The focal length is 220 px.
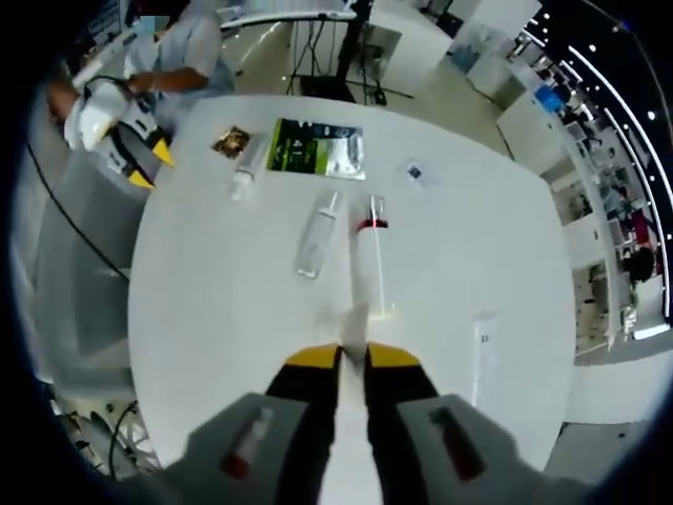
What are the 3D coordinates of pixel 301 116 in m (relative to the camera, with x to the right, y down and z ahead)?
(-0.093, -0.249, 0.360)

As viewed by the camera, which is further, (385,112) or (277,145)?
(385,112)

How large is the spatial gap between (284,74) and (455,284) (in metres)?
2.108

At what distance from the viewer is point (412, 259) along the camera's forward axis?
0.328 metres

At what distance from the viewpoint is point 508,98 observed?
88.63 inches

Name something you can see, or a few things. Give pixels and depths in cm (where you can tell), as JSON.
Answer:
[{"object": "gold sachet", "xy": [231, 140], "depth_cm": 30.9}, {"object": "green packet", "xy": [315, 147], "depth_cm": 34.1}, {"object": "flat white box", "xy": [482, 352], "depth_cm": 31.4}, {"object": "tiny sachet", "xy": [413, 172], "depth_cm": 38.3}, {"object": "small white tube", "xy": [246, 168], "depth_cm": 27.3}, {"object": "clear bottle", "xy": [318, 234]}]

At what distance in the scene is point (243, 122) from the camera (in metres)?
0.327

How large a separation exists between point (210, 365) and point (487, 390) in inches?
18.38

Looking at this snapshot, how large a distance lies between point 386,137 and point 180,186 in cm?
38.5

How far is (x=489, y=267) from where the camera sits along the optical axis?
0.369m

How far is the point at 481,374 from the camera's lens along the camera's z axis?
302 millimetres

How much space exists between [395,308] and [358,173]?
22.0 centimetres

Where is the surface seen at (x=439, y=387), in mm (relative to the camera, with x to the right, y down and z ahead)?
(141, 223, 278)

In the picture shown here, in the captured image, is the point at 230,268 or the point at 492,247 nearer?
the point at 230,268

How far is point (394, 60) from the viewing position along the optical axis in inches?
52.57

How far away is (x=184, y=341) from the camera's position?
0.212 m

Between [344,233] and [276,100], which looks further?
[276,100]

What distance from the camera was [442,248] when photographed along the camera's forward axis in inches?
13.76
